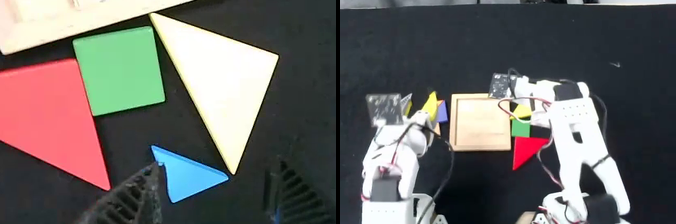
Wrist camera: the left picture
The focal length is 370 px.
The straight-line distance between the small blue triangle @ (186, 176) and the green square @ (120, 69) is 0.066 m.
The span of the green square @ (120, 69) from edge to edge is 0.035 m.
The depth of the green square @ (120, 69) is 0.170 m.
The small blue triangle @ (186, 176) is at a depth of 0.197 m.
